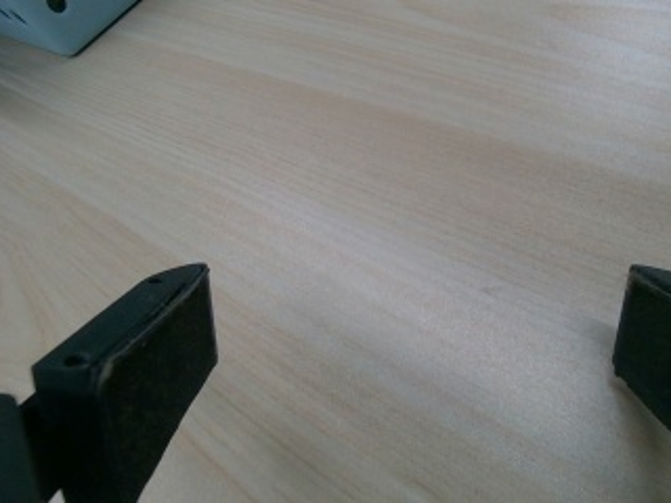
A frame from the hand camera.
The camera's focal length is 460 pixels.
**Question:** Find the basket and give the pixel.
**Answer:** (53,22)

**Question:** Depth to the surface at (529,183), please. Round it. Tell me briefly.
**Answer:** 13 centimetres.

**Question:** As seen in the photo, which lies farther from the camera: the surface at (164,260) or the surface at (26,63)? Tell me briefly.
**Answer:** The surface at (26,63).

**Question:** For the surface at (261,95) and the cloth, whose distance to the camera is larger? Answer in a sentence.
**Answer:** I can't see the cloth here.

